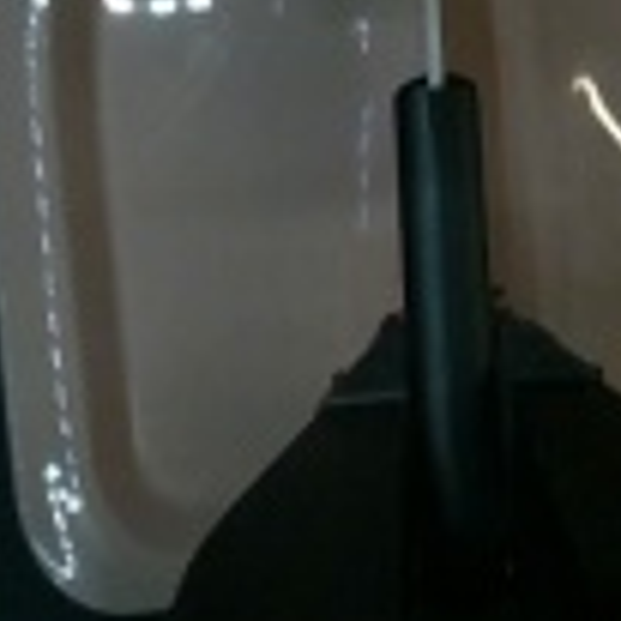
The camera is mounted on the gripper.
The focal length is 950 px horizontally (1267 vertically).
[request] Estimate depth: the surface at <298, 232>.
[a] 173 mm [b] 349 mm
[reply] a
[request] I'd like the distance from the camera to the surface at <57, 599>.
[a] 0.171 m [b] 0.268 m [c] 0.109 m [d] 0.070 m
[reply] a
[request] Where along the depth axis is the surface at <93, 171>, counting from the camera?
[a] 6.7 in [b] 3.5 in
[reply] a
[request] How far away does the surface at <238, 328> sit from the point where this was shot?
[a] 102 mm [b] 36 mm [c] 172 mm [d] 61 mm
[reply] c
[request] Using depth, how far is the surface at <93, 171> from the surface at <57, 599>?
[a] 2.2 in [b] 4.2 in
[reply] a
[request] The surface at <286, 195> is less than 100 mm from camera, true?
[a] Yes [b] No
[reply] b
